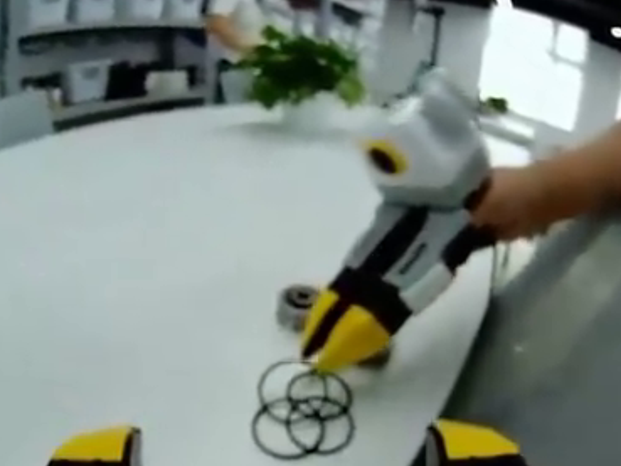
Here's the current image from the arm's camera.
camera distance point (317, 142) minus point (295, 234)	47.8 centimeters
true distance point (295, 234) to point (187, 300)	16.9 centimeters
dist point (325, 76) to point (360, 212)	49.7 centimeters
